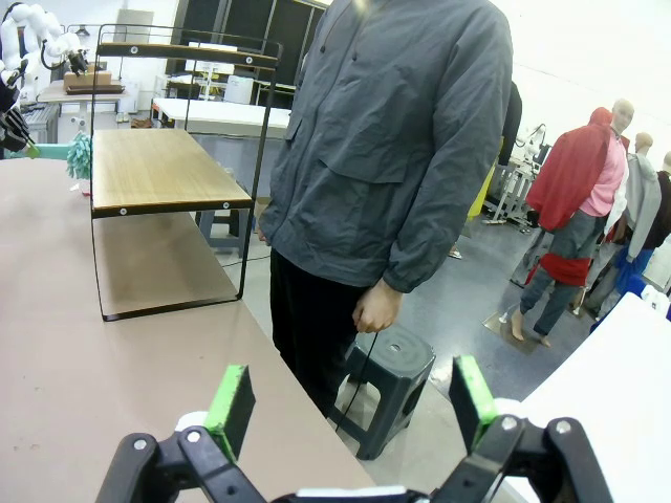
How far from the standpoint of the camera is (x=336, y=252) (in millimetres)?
679

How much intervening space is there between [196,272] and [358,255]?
11.09 inches

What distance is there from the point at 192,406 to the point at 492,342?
2135 millimetres

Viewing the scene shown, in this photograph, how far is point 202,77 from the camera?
453.4cm

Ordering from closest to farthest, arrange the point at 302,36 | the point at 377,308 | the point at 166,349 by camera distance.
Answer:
the point at 166,349 < the point at 377,308 < the point at 302,36

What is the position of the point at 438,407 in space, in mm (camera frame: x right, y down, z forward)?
(473, 667, 1606)

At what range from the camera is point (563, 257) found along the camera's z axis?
199.4cm

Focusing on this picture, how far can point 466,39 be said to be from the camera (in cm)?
47.4

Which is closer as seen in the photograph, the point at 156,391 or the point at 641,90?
the point at 156,391

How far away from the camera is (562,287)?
2079 millimetres

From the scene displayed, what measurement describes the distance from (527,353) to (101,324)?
234.6 centimetres

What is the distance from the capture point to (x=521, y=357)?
2.076 meters

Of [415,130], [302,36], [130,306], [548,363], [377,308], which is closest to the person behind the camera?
[130,306]

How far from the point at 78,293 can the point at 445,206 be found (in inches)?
22.04

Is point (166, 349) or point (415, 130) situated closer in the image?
point (166, 349)

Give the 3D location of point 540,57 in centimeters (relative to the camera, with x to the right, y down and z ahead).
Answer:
(312.0, -313.0, 455.5)

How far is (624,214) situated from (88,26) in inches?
261.29

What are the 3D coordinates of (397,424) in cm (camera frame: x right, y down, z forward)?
(23.7, 62.3, 134.1)

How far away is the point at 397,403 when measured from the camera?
1189mm

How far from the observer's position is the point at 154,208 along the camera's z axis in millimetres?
405

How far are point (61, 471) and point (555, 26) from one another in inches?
253.97

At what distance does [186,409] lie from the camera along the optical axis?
36.3cm

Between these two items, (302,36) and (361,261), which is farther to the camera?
(302,36)
